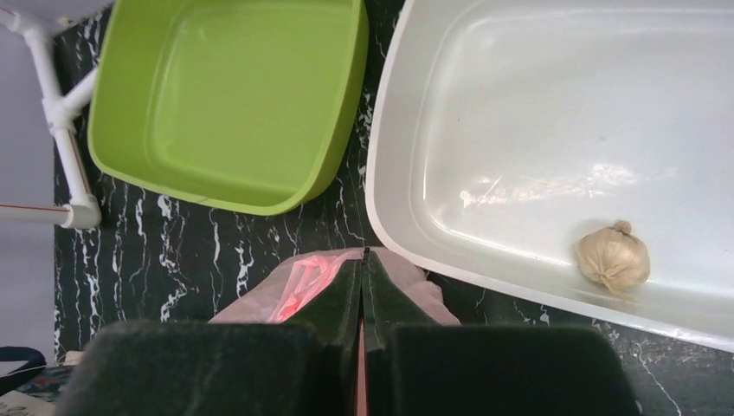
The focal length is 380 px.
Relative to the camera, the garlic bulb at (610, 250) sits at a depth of 27.7 centimetres.
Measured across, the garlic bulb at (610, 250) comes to 4.5 centimetres.
